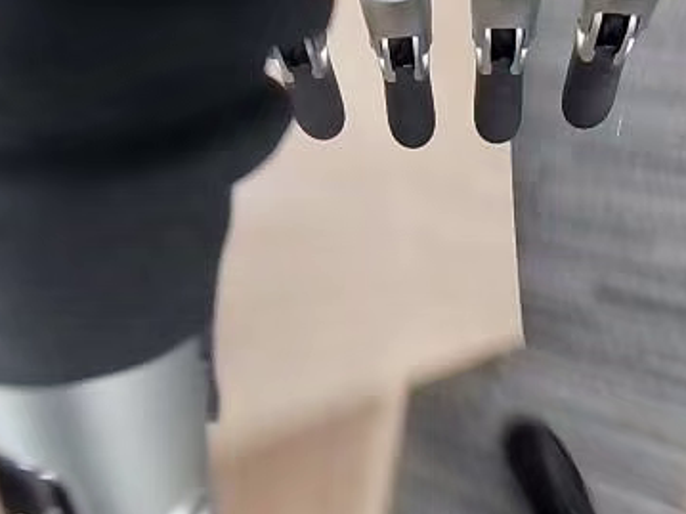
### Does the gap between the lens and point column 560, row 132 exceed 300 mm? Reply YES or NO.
YES

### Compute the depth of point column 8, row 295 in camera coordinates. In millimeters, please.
Close to 74 mm.

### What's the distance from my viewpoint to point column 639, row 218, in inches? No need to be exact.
The camera is 23 in from point column 639, row 218.

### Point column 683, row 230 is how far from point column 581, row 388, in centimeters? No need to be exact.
Estimated: 21 cm.

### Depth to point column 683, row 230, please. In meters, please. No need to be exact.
That's 0.57 m.

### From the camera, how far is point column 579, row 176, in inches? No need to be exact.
The camera is 25 in from point column 579, row 176.

